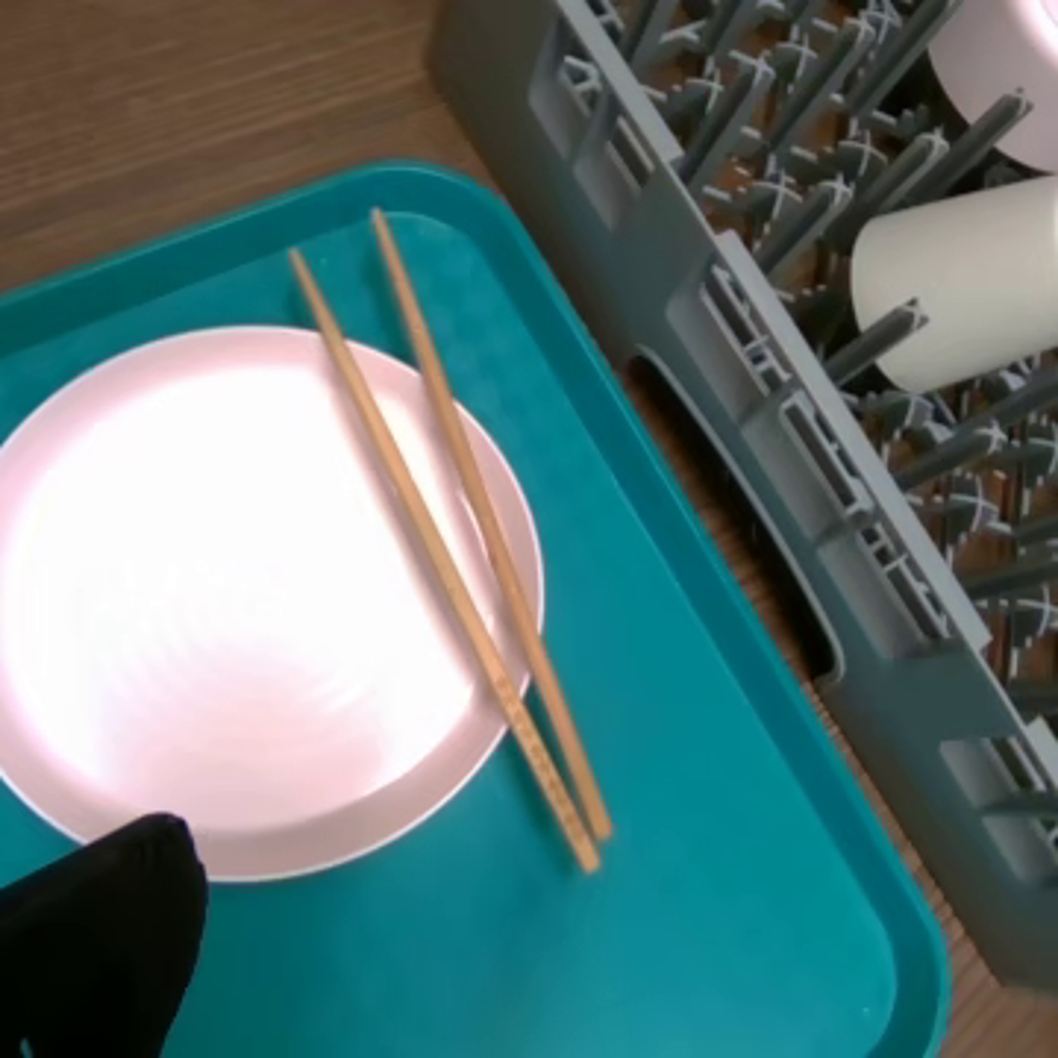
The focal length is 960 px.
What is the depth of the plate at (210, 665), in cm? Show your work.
Real size ≈ 17.9 cm
Edges: (71, 382), (307, 871)
Size in pixels = √((307 - 71)² + (871 - 382)²) = 543 px
Distance = focal length × real size / size in pixels = 960 × 17.9 / 543 = 31.6 cm
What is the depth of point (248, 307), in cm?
35.7
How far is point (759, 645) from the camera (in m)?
0.38
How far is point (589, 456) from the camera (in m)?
0.39
